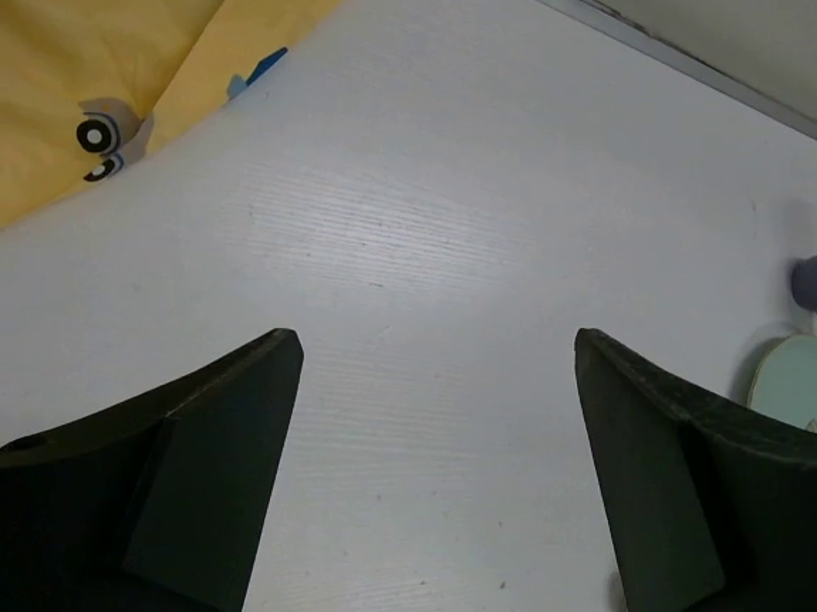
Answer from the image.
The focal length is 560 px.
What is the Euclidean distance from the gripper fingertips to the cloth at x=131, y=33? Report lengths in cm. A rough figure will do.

30 cm

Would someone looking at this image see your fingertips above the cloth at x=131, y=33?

no

